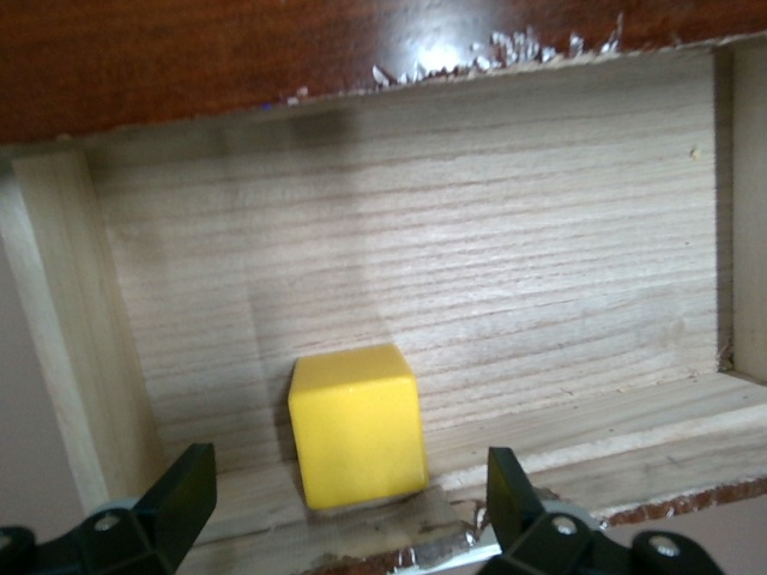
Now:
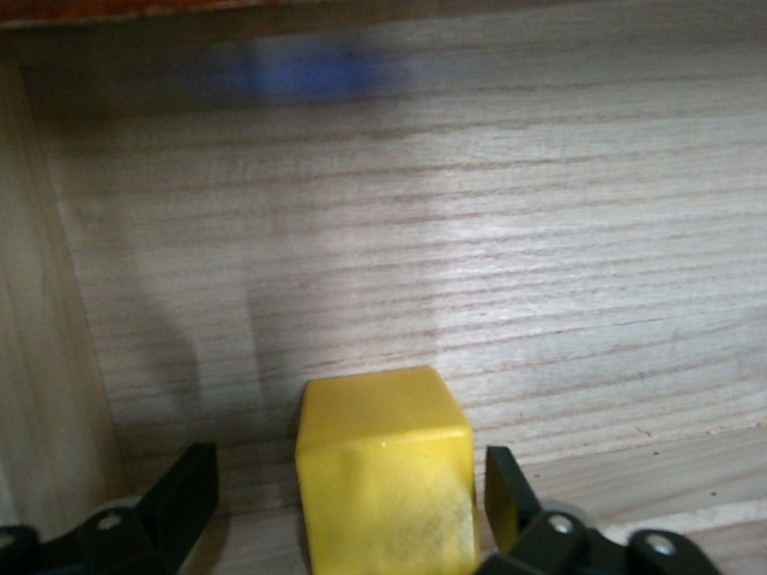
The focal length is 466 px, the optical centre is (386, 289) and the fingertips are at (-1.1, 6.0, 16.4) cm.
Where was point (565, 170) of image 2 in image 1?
[486, 189]
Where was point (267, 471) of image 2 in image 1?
[268, 431]
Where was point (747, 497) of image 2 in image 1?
[634, 430]
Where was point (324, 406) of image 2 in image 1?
[309, 371]
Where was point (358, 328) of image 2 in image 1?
[335, 316]
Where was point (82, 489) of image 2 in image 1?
[128, 443]
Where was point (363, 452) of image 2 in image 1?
[337, 396]
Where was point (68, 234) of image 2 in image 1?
[113, 251]
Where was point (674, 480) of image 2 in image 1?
[584, 424]
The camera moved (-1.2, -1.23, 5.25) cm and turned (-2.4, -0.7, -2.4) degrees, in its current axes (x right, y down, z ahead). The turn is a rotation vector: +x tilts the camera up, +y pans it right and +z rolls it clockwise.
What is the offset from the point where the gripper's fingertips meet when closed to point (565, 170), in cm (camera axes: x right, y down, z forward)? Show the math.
Same point in image 1: (486, 189)
Lens distortion: small
Without the rotation = (486, 189) rotated by (2.4, 0.7, 2.4) degrees = (498, 173)
Shift in x = 498 - 565 = -67 px
Pixels from centre = 498 - 386 = 112 px
Depth = (focal length · move right - pixels from centre · move ahead) / shift = (466 · (-1.2) - 112 · 5.25) / (-67) = (-559.2 - 588) / (-67) = -1147.2 / (-67) = 17.1 cm
Right of the camera = (x - centre x) · depth / focal length = (565 - 386) · 17.1 / 466 = 6.6 cm
Down from the camera = (y - centre y) · depth / focal length = (170 - 289) · 17.1 / 466 = -4.4 cm
Offset = (right, down, depth) - fingertips = (6.6, -4.4, 17.1) - (-1.1, 6.0, 16.4) = (7.7, -10.4, 0.7) cm
Between the fingers? no
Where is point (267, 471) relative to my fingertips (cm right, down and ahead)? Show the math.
Same point in image 1: (268, 431)
Lens distortion: small
Without the rotation = (268, 431) rotated by (2.4, 0.7, 2.4) degrees = (270, 405)
Shift in y = 405 - 471 = -66 px
Pixels from centre = 405 - 289 = 116 px
Depth = (focal length · move down - pixels from centre · move ahead) / shift = (466 · (-1.23) - 116 · 5.25) / (-66) = (-573.18 - 609) / (-66) = -1182.18 / (-66) = 17.9 cm
Right of the camera = (x - centre x) · depth / focal length = (267 - 386) · 17.9 / 466 = -4.6 cm
Down from the camera = (y - centre y) · depth / focal length = (471 - 289) · 17.9 / 466 = 7.0 cm
Offset = (right, down, depth) - fingertips = (-4.6, 7.0, 17.9) - (-1.1, 6.0, 16.4) = (-3.5, 1.0, 1.5) cm
Between the fingers? maybe
